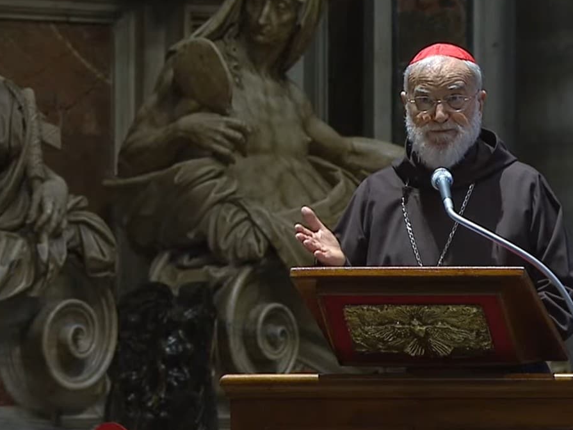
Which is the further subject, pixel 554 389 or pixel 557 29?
pixel 557 29

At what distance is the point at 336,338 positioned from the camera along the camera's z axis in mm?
9468

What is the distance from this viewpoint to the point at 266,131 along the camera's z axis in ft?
56.2

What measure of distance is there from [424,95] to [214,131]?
20.1 ft

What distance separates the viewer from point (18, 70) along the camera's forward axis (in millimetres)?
17837

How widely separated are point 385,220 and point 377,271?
1527 mm

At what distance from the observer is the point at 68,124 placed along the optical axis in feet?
59.0

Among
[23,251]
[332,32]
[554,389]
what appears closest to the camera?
[554,389]

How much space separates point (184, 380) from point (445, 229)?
570 cm

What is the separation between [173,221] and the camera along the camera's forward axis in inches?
655

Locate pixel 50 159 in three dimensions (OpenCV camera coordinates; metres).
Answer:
(-0.91, -0.21, 17.74)

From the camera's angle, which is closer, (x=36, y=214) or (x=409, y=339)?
(x=409, y=339)

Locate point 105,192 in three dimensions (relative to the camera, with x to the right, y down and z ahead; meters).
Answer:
(-0.69, -0.09, 17.52)

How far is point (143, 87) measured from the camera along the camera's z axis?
59.8 feet

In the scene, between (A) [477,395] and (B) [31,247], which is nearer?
(A) [477,395]

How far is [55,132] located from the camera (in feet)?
55.0

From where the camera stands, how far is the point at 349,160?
17562 mm

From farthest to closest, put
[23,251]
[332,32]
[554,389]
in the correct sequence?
[332,32] > [23,251] > [554,389]

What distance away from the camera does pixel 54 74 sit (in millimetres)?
17930

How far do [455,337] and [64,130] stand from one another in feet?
28.7

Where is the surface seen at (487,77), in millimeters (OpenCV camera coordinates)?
(817, -557, 18684)

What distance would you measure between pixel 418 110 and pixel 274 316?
245 inches

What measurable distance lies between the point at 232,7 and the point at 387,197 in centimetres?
644
